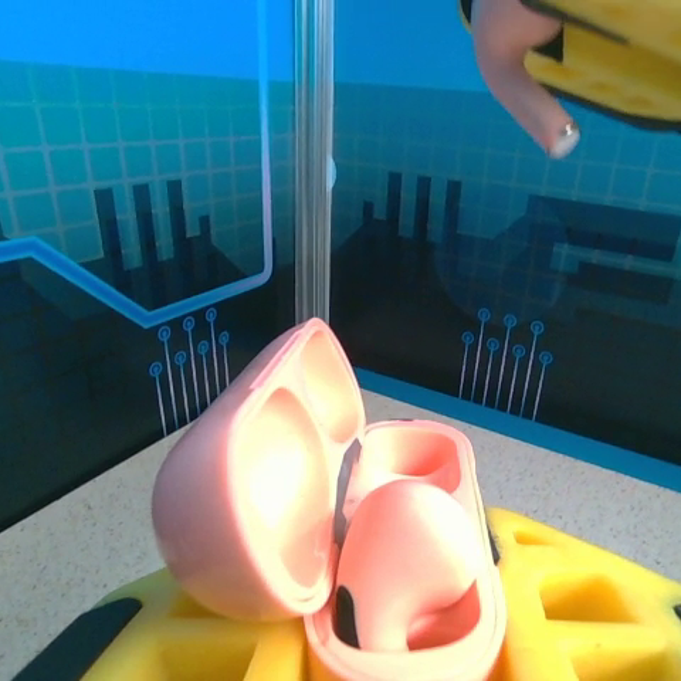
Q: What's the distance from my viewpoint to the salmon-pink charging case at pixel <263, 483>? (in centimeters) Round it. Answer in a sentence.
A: Along the camera's viewing axis, the salmon-pink charging case at pixel <263, 483> is 6 centimeters out.
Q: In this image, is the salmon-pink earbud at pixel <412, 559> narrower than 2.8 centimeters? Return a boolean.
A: true
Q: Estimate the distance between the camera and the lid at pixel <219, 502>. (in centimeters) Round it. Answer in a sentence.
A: The lid at pixel <219, 502> appears at a camera distance of 5 centimeters.
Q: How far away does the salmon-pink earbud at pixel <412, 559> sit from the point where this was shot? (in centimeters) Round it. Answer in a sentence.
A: The picture puts the salmon-pink earbud at pixel <412, 559> at a depth of 5 centimeters.
